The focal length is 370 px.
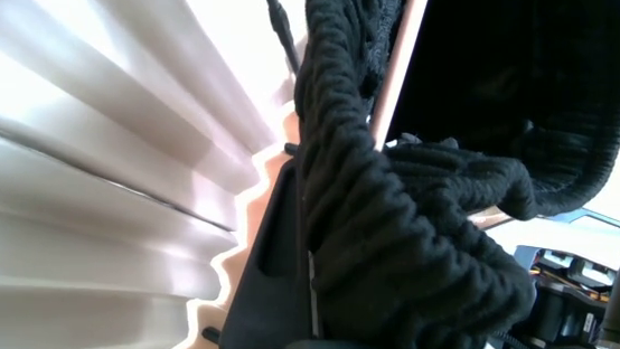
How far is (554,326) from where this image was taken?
0.897 m

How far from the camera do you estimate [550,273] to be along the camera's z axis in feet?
3.265

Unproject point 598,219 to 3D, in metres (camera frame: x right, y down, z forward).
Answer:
(0.738, 0.117, 0.945)

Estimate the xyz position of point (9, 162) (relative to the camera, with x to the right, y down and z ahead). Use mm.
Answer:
(-447, -18, 526)

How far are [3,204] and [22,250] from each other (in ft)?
0.325

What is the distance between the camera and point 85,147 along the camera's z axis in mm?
661

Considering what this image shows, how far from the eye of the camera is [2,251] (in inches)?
21.83

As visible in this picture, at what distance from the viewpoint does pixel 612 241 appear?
90.4cm

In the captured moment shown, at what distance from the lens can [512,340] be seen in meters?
0.900

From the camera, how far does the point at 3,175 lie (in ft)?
1.712

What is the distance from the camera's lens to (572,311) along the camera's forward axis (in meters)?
0.887

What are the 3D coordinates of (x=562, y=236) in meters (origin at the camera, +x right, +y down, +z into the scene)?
(0.642, 0.159, 0.937)

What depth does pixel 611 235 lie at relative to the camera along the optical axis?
3.001 ft
